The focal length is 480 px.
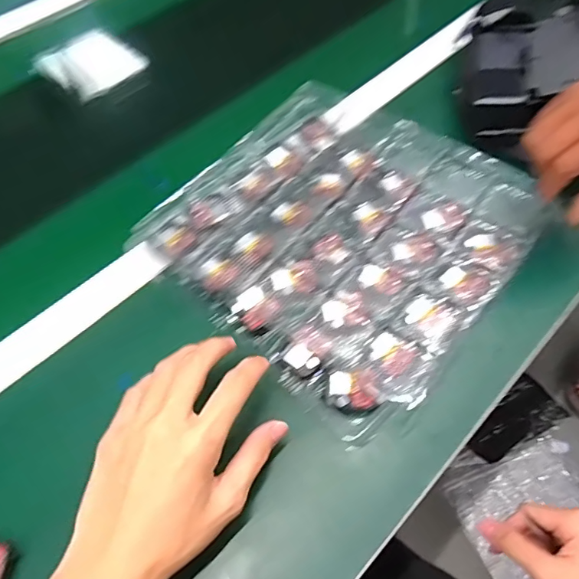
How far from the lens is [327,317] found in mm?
411

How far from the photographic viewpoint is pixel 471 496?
0.954 metres

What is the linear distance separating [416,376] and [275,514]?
0.149 meters

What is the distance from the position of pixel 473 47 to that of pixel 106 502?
59.8cm

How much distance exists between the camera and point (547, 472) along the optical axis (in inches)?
37.33

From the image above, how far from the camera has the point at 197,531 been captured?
0.278m

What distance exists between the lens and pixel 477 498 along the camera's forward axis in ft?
3.116

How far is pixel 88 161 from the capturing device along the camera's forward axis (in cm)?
261.9

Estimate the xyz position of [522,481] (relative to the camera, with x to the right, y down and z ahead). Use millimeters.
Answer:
(496, 407, 951)

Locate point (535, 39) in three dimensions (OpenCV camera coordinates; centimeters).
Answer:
(25.3, -25.0, 51.8)

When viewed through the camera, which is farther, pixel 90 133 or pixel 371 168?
pixel 90 133

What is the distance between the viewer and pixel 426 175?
484mm

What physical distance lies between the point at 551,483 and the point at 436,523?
27.2cm

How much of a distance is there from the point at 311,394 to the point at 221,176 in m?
0.242

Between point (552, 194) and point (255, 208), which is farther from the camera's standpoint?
point (255, 208)

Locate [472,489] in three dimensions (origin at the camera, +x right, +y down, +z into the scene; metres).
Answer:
(0.394, 0.428, 0.965)

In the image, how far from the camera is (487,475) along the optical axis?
0.979 metres

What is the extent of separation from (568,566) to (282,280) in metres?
0.334

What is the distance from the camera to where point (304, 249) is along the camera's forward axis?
450 millimetres

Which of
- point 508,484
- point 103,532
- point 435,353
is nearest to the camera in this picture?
point 103,532

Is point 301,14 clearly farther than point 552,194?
Yes

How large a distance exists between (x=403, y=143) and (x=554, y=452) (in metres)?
0.858

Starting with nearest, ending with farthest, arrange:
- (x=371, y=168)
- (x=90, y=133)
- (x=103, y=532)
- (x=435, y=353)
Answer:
(x=103, y=532) < (x=435, y=353) < (x=371, y=168) < (x=90, y=133)
